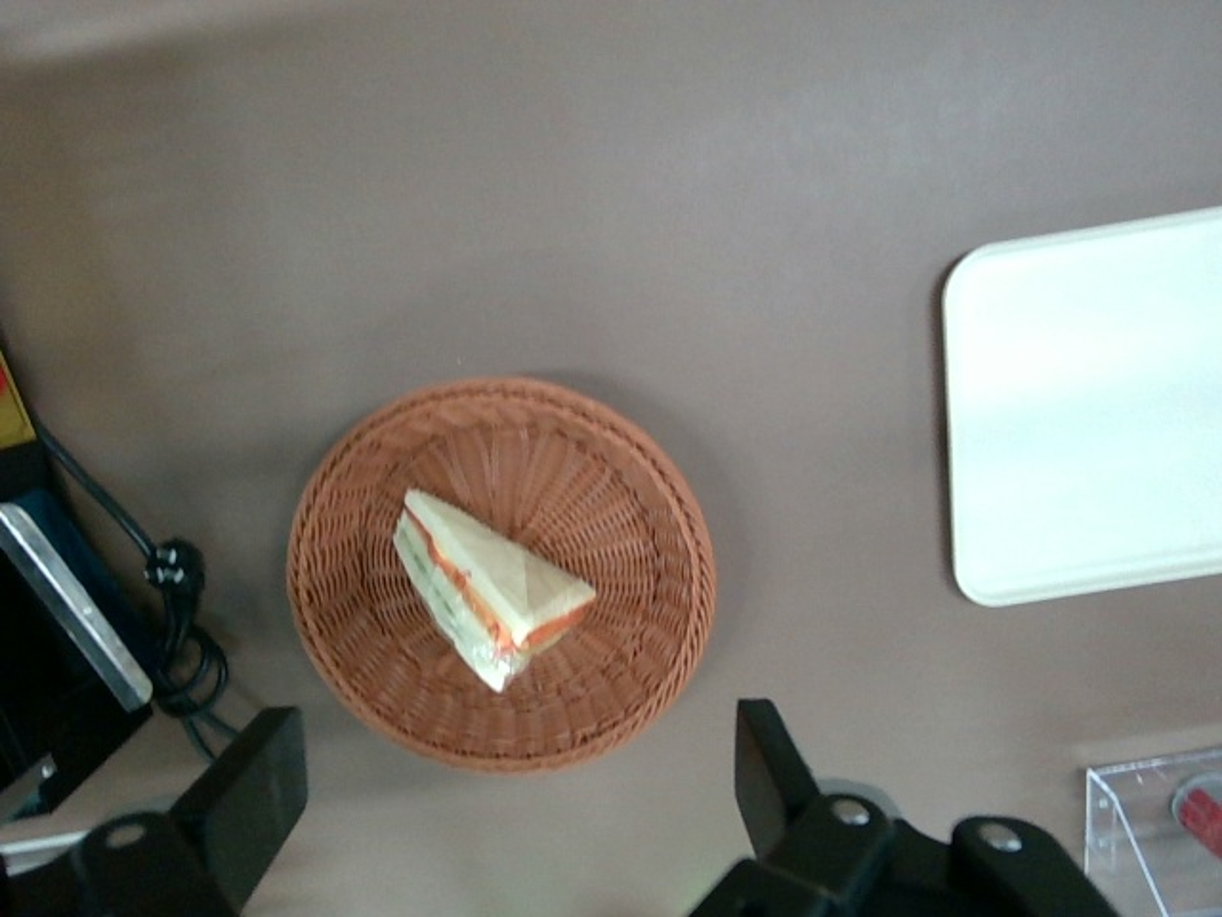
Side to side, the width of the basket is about 29.1 centimeters.
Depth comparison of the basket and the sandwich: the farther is the basket.
